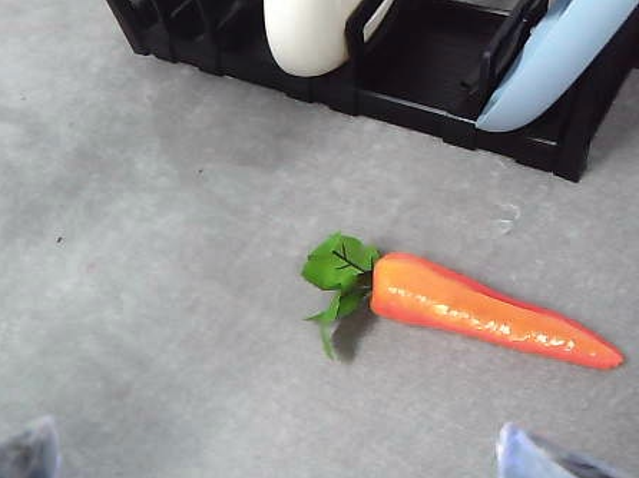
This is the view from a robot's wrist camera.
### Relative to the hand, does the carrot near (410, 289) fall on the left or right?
right

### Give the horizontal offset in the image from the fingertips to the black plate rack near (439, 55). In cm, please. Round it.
12 to the right

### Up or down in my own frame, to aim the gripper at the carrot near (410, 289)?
down

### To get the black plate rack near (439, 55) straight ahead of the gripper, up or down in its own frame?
up

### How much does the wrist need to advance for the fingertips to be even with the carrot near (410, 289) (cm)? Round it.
24

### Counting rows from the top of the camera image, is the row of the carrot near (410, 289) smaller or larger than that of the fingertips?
smaller

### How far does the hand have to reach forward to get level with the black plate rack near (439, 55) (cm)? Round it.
41

